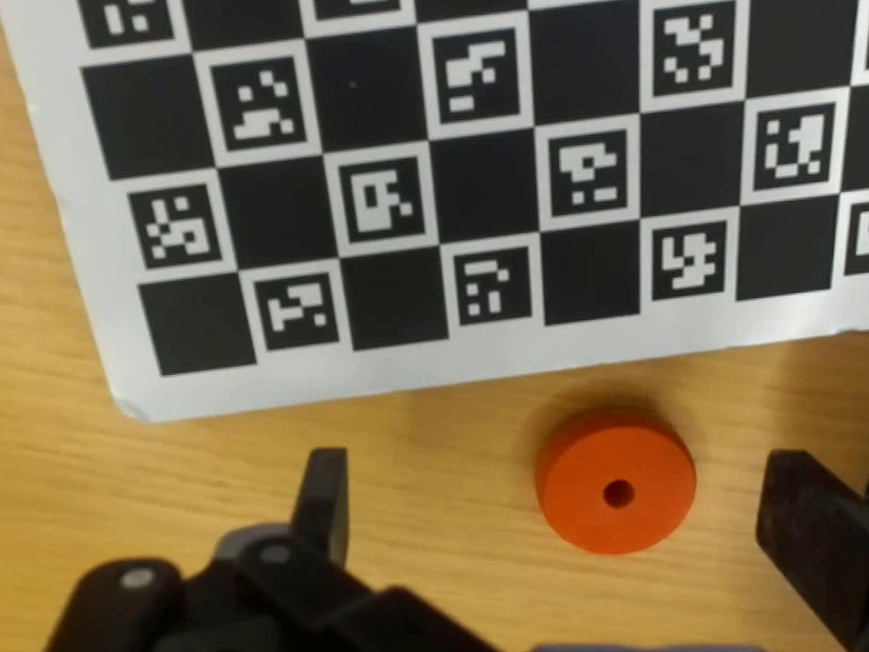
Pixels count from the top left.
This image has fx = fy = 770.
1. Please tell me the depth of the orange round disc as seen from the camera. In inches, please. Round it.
7
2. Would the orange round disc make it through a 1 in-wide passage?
No.
